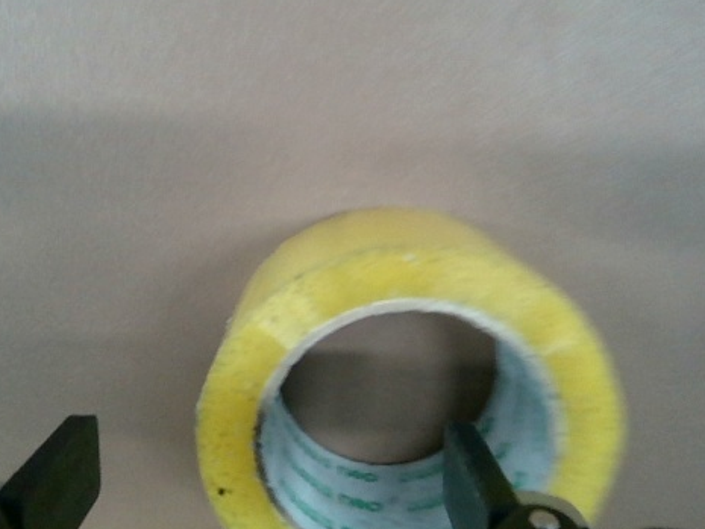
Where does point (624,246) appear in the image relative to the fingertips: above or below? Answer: above
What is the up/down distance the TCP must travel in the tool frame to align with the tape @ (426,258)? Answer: 58 mm up
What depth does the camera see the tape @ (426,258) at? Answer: 137 mm
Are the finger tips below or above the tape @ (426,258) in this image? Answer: below
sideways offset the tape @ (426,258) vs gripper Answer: 38 mm right
